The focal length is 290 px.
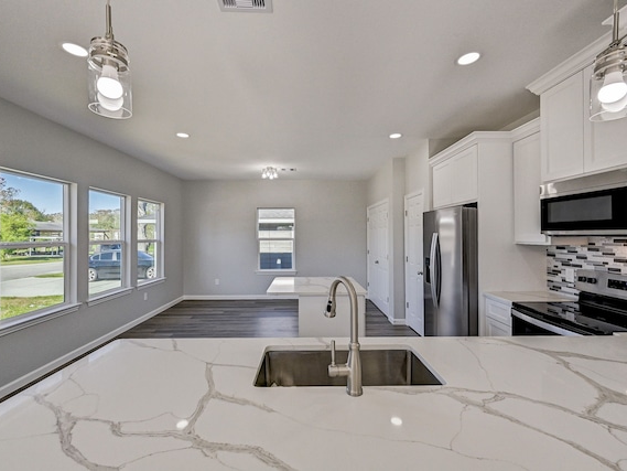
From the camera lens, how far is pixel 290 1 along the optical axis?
58.7 inches

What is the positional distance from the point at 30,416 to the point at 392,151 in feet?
13.8

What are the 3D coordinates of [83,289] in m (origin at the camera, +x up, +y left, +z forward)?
(-0.63, 2.70, 3.41)

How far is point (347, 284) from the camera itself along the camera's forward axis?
3.34 ft

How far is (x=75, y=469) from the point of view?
23.0 inches

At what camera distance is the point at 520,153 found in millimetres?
2598

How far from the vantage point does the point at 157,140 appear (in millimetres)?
3617

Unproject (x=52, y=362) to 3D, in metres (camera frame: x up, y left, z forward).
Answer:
(-1.29, 2.66, 2.95)

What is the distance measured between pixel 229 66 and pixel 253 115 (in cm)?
80

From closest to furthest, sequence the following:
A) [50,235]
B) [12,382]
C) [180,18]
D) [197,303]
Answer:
1. [180,18]
2. [12,382]
3. [50,235]
4. [197,303]

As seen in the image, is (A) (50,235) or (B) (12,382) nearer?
(B) (12,382)

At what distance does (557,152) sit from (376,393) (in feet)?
7.23

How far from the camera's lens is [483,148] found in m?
2.72

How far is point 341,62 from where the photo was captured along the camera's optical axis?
201cm

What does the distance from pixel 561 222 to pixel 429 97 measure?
4.62ft

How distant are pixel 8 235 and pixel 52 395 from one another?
2.68 m

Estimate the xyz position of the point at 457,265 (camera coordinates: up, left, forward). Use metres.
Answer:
(-0.28, -1.34, 2.76)

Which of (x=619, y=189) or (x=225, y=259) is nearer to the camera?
(x=619, y=189)

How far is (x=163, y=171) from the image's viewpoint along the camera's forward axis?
533 cm

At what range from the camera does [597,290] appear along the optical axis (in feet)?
6.92

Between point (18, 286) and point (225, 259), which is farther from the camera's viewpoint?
point (225, 259)

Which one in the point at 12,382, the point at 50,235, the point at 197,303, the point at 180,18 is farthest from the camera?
the point at 197,303

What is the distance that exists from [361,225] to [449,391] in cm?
547
